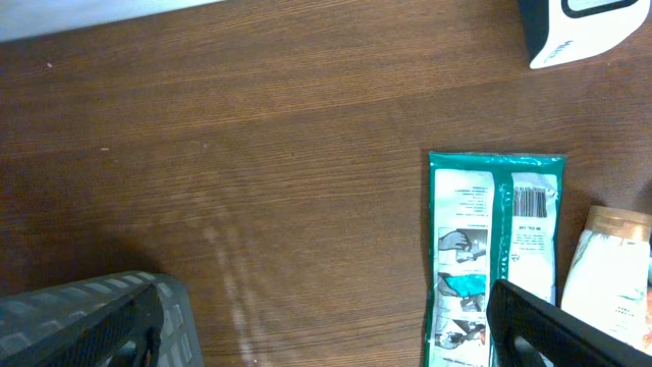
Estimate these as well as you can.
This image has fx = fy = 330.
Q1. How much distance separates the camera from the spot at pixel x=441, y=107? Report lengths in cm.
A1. 37.2 centimetres.

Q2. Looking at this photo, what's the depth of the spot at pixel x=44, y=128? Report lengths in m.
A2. 0.403 metres.

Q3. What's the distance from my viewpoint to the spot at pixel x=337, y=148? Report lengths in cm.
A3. 37.8 centimetres.

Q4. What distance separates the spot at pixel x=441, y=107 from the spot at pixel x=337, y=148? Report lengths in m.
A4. 0.126 metres.

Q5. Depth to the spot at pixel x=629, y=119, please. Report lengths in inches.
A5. 14.1 inches.

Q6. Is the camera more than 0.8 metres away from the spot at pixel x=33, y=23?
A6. No.

